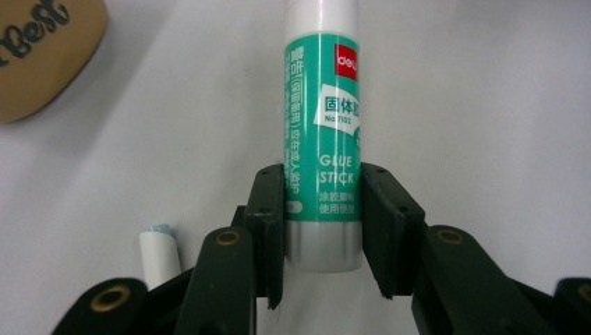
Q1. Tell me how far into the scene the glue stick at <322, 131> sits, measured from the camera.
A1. 7.6 centimeters

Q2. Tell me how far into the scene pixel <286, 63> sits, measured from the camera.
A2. 8.4 centimeters

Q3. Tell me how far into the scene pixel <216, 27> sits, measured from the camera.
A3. 15.4 centimeters

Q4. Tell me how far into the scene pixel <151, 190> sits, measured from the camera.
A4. 13.0 centimeters

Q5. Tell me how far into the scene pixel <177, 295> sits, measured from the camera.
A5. 6.5 centimeters

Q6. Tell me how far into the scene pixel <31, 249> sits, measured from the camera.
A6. 12.1 centimeters

